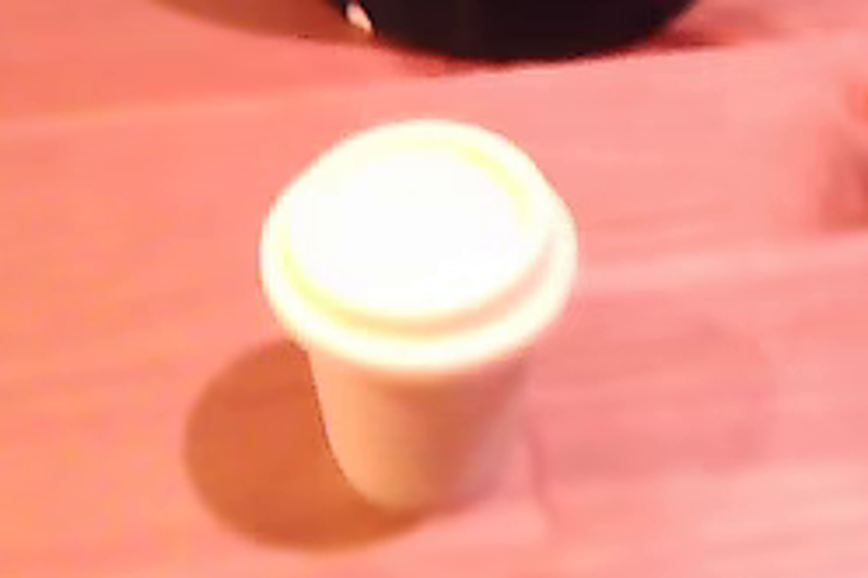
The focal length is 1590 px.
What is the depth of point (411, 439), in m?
0.187
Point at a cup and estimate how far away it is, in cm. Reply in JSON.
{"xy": [421, 257], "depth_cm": 17.4}
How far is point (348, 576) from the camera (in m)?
0.197
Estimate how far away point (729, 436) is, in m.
0.212
